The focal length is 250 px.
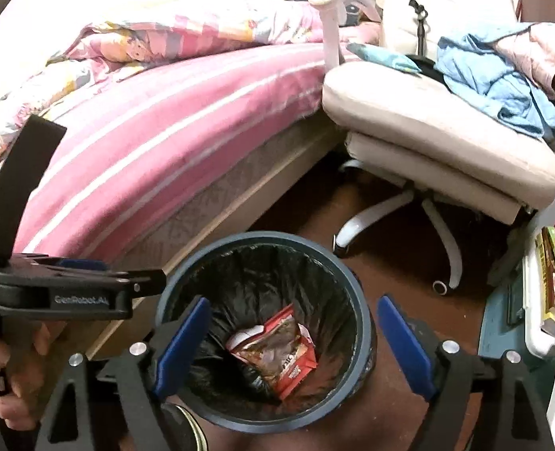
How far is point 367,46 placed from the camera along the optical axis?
45.0 centimetres

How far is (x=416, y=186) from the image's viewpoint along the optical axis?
0.65 meters

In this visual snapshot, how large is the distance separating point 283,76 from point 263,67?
1.98 inches

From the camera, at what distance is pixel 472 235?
68.5cm

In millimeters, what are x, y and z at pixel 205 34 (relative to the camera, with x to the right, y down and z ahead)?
(-247, -623, 598)

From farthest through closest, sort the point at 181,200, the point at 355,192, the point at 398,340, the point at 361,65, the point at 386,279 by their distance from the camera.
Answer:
the point at 355,192, the point at 386,279, the point at 361,65, the point at 181,200, the point at 398,340

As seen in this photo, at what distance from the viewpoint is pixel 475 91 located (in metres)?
0.35

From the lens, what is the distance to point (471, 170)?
0.903 feet

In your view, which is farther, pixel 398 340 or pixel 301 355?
pixel 301 355

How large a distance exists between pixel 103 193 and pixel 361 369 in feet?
1.27

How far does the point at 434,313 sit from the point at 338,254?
0.33 metres

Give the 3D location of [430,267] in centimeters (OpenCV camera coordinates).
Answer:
(45.7, 12.3, 62.7)

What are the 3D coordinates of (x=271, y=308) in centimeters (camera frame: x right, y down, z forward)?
(-1.3, 16.1, 45.9)

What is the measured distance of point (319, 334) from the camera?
1.405ft

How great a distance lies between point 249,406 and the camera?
27.4cm

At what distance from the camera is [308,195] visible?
2.833ft

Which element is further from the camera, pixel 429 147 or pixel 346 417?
pixel 346 417

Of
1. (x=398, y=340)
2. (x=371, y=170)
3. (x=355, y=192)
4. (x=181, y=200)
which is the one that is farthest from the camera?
(x=355, y=192)

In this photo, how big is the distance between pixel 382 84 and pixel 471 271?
640 millimetres

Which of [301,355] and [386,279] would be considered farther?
[386,279]

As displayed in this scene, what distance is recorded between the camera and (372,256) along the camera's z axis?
2.210 ft

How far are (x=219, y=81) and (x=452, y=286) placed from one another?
0.73 meters

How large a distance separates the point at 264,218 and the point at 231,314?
0.41 metres
